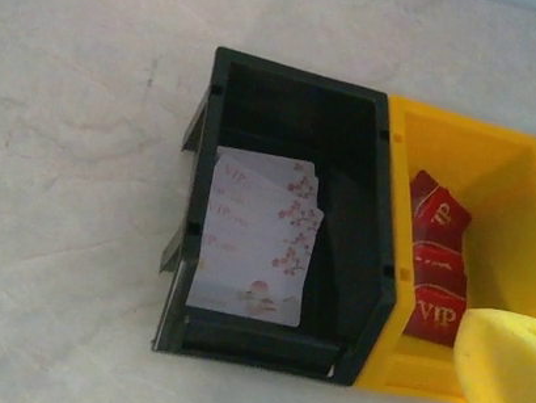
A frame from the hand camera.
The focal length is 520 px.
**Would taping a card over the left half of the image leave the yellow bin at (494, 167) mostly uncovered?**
yes

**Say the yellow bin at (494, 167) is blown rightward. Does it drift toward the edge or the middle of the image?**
the edge

